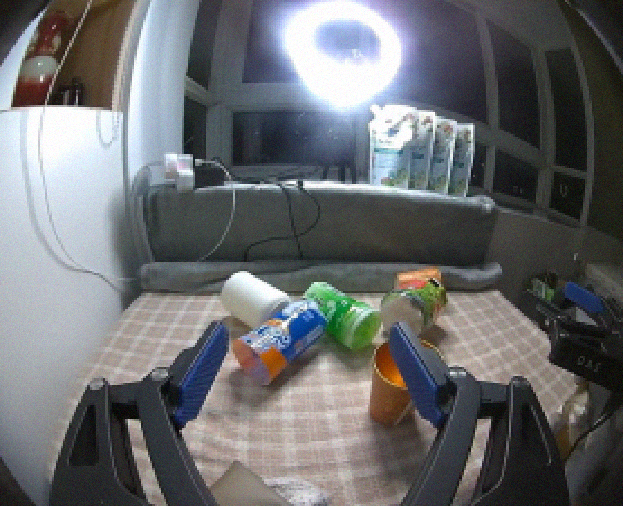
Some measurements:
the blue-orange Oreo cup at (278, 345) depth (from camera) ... 25.9 cm.
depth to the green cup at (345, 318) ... 30.8 cm.
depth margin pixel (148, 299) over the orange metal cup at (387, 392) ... 21.5 cm.
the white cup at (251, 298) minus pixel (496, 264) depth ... -14.7 cm.
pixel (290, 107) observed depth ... 101.6 cm.
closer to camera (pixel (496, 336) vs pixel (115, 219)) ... Pixel (496, 336).
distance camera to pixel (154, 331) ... 31.8 cm.
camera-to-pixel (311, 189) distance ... 44.4 cm.
